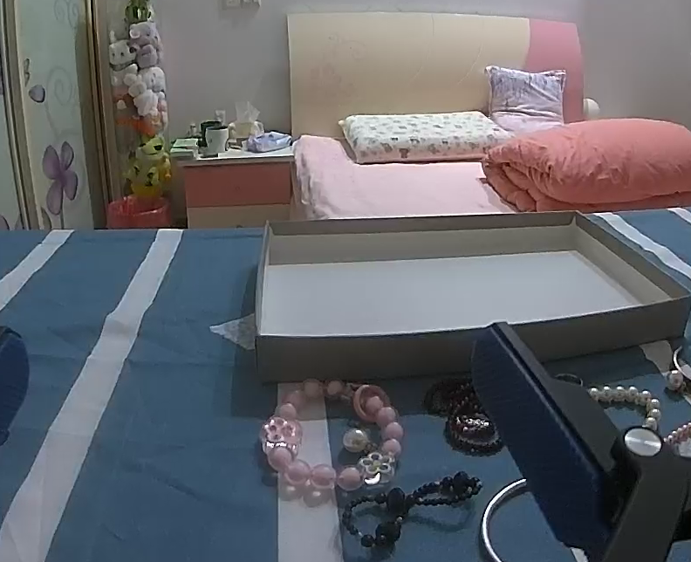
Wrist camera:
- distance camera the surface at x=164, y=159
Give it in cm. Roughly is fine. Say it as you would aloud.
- two hundred thirteen centimetres
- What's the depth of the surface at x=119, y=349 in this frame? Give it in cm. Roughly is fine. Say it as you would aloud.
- thirty-five centimetres
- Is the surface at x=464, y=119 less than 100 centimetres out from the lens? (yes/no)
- no
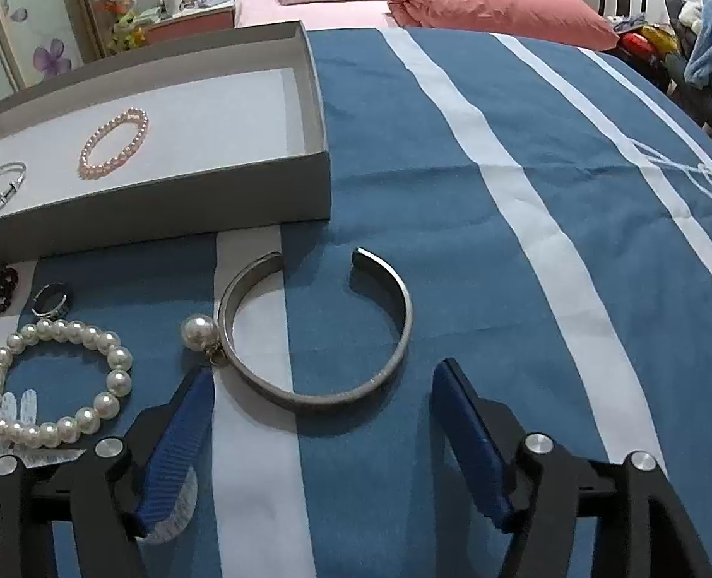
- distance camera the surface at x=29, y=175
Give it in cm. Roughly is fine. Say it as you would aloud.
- nineteen centimetres
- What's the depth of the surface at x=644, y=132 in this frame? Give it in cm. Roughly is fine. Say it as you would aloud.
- twenty-four centimetres
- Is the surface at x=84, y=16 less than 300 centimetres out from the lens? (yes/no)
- yes
